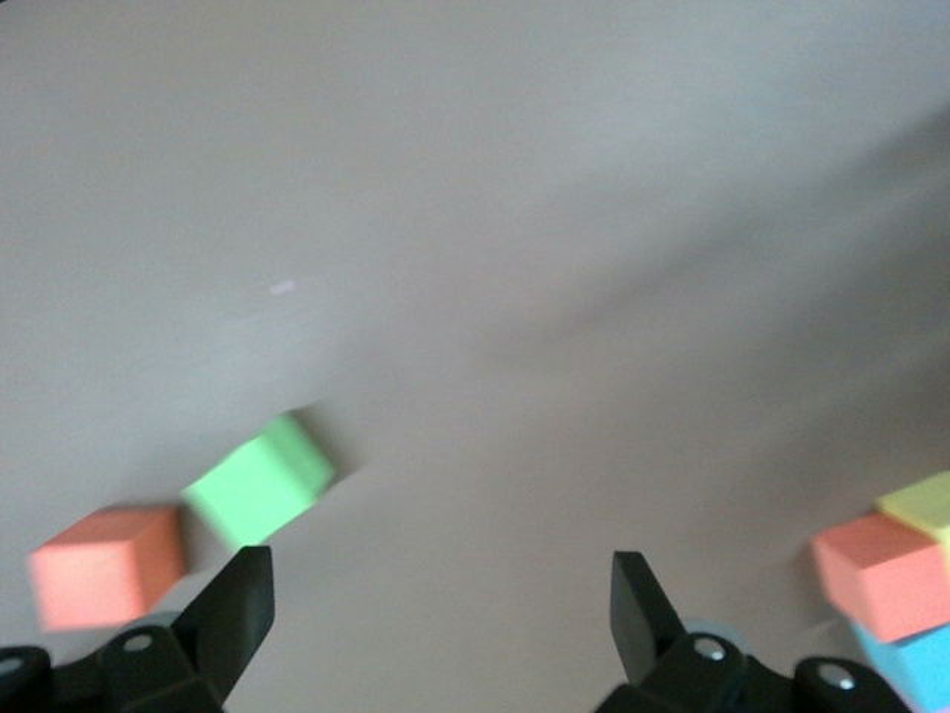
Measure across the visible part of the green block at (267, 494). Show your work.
Actual span ≈ 6.0 cm
Opposite edges: (233, 451), (288, 521)
Span in the image = √((288 - 233)² + (521 - 451)²) = 89 px
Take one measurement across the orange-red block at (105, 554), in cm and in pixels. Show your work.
Actual span ≈ 8.5 cm
Opposite edges: (99, 512), (115, 623)
Span in the image = √((115 - 99)² + (623 - 512)²) = 112 px
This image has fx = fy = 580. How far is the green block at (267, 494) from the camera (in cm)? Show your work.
Distance from the camera = focal length × actual span / span in the image = 580 × 6.0 / 89 = 39.1 cm
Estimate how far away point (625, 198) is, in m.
0.42
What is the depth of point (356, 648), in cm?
46.9
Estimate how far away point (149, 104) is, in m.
0.40
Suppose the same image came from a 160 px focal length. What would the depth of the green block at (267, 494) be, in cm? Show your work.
Distance from the camera = focal length × actual span / span in the image = 160 × 6.0 / 89 = 10.8 cm
